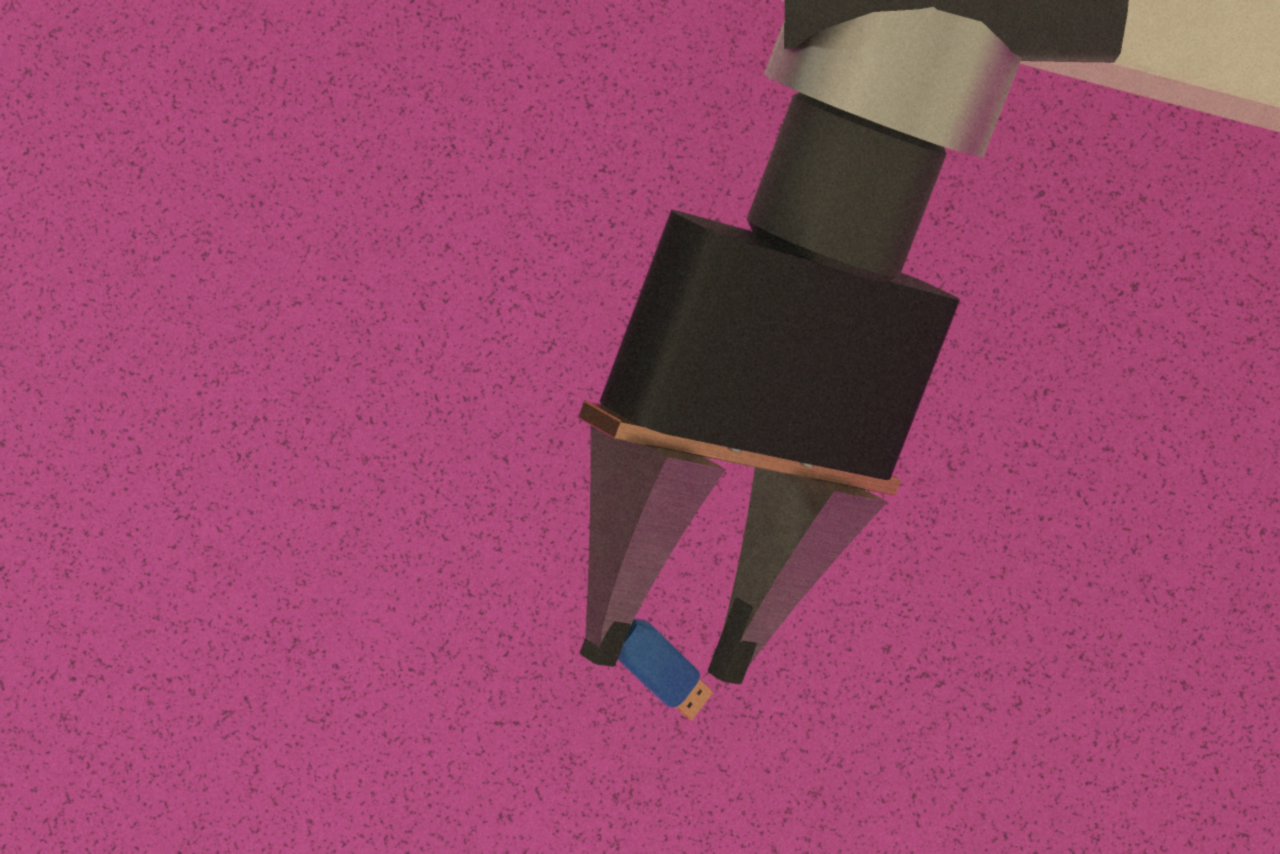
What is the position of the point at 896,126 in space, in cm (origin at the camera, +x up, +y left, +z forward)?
(9.2, -7.8, 106.0)

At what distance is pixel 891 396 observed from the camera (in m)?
1.125

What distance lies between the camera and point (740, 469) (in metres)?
2.164

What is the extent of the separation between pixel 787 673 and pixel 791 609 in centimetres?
99.3

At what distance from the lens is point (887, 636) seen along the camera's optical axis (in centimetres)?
213.5

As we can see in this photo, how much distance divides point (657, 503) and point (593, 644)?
5.5cm

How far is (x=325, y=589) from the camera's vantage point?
84.83 inches

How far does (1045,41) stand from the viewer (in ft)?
3.497

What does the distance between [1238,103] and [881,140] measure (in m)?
0.338

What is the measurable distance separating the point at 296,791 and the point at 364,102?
0.446 m

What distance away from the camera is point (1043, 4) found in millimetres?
1051

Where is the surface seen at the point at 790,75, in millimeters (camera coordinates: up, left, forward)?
(109, -47, 1073)

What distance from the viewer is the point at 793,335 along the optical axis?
42.74 inches

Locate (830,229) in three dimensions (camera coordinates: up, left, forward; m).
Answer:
(0.061, -0.059, 1.075)

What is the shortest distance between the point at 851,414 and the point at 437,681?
3.452ft

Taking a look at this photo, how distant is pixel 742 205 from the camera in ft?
7.241

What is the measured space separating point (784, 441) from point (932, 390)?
3.548ft

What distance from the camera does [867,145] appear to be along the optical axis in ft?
3.513
